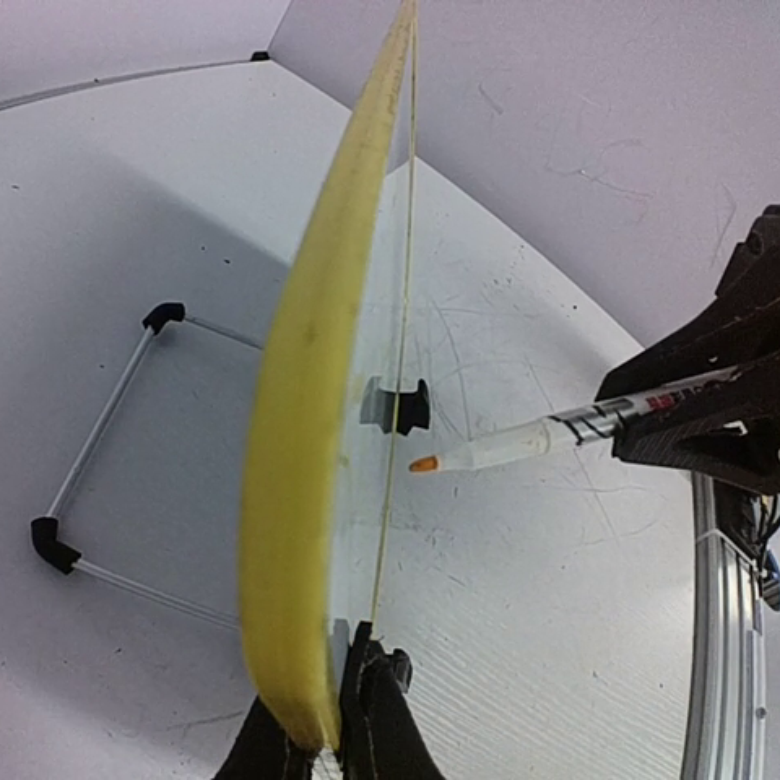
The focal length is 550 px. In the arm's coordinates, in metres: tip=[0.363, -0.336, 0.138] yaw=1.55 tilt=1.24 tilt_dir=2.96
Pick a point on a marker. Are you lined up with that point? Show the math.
Marker: at (571, 429)
Going straight down, the gripper lands at: (182, 728)
Offset right in the image ≈ 0.056 m
Offset up in the image ≈ 0.056 m
Image right, in the arm's axes = (cos(yaw), sin(yaw)) = (cos(1.55), sin(1.55)) = (0.021, 1.000)
Image up, in the arm's axes = (-sin(yaw), cos(yaw)) = (-1.000, 0.021)
Move = offset right · image right + offset up · image up = 0.056 · (0.021, 1.000) + 0.056 · (-1.000, 0.021) = (-0.055, 0.057) m
Goal = tip + move = (0.363, -0.336) + (-0.055, 0.057) = (0.308, -0.279) m
Distance to move = √((-0.055)² + 0.057²) = 0.079 m
Lined up (within 0.02 m)? 0.079 ≥ 0.02, so no
